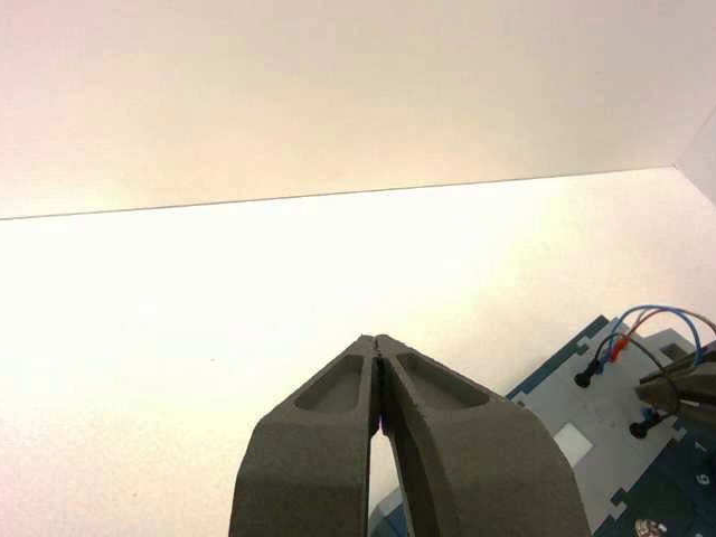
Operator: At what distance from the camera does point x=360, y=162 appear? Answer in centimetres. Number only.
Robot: 66.1
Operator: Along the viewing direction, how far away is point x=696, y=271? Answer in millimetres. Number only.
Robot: 679
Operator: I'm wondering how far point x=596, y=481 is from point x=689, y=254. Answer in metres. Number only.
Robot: 0.473
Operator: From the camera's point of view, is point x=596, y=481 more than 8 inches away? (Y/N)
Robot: Y
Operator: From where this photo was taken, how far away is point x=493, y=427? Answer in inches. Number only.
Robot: 3.3
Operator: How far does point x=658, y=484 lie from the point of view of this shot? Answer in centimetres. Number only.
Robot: 37.9
